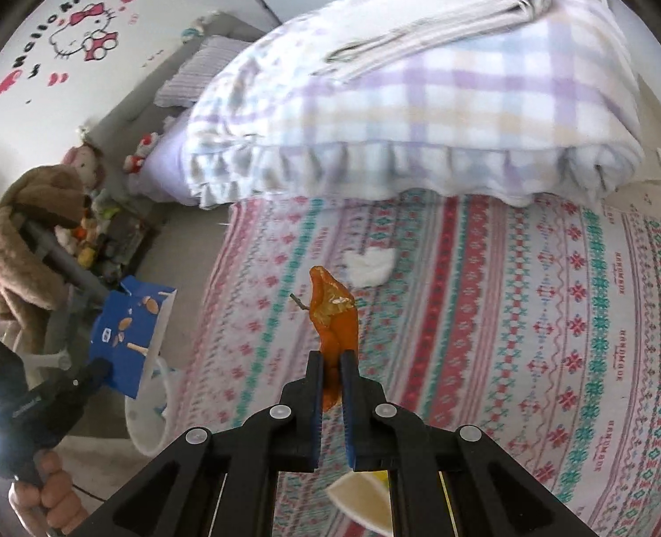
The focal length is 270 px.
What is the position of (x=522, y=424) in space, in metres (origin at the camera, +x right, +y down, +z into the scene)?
(0.137, 0.107, 0.134)

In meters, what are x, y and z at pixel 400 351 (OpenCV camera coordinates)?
(0.056, 0.066, 0.208)

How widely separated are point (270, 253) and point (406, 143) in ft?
0.69

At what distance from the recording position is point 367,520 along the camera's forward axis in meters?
0.10

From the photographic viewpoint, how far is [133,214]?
1.38m

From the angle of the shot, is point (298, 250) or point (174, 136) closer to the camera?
point (298, 250)

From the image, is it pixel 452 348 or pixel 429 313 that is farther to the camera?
pixel 429 313

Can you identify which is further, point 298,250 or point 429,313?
point 298,250

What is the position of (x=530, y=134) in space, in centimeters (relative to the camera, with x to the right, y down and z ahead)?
(12.5, -8.8, 12.3)

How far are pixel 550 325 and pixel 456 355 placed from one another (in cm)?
8.2

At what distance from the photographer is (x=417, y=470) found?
0.05m

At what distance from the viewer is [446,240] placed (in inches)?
9.15

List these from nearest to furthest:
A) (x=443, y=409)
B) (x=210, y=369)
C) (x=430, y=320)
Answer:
(x=443, y=409) < (x=430, y=320) < (x=210, y=369)

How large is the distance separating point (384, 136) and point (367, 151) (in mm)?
21

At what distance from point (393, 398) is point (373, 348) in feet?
0.15

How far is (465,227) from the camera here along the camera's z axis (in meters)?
0.23

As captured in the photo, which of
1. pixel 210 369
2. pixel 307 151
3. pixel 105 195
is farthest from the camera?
pixel 105 195

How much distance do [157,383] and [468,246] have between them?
1.926ft

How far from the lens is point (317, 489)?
176 millimetres

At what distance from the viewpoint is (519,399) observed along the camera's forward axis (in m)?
0.14

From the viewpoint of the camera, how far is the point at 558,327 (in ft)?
0.49

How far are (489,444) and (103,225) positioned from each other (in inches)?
73.36

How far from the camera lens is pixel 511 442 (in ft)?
0.43
